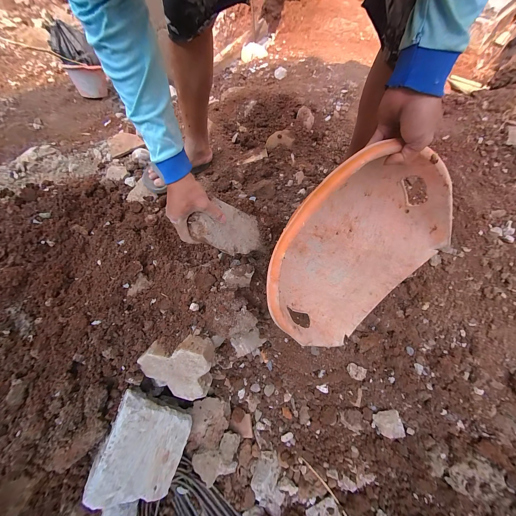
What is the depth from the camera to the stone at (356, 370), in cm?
63.4
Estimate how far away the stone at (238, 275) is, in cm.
59.3
